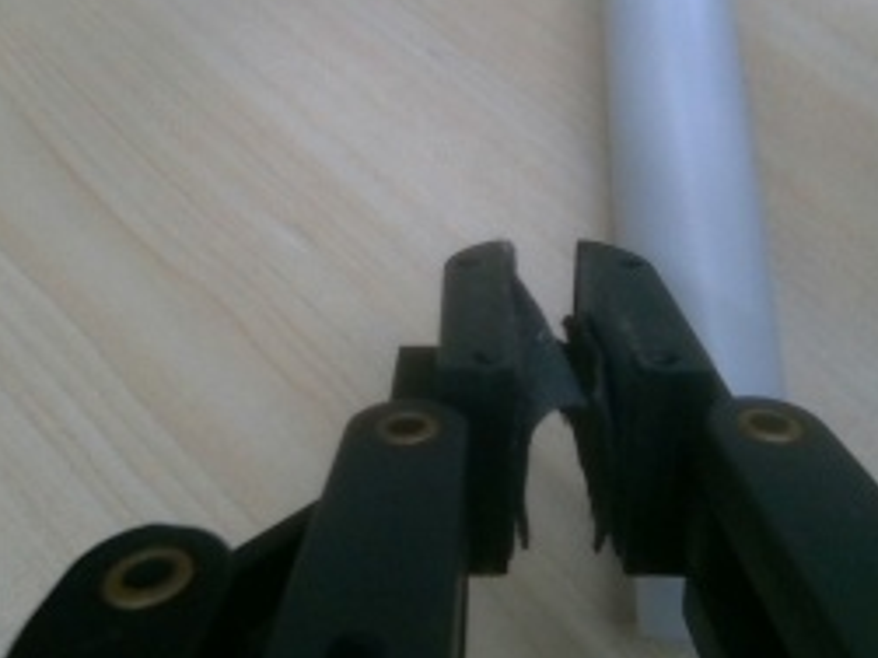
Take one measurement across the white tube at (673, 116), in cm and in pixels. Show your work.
Real span ≈ 2.4 cm
Endpoints: (610, 124), (742, 108)
Span in the image = √((742 - 610)² + (124 - 108)²) = 133 px
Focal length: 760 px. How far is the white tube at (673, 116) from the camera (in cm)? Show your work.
Depth = focal length × real span / span in the image = 760 × 2.4 / 133 = 13.7 cm
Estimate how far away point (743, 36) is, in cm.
16.3
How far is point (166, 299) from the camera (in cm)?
15.1
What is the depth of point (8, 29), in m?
0.17
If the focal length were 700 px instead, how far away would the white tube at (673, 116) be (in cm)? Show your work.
Depth = focal length × real span / span in the image = 700 × 2.4 / 133 = 12.6 cm
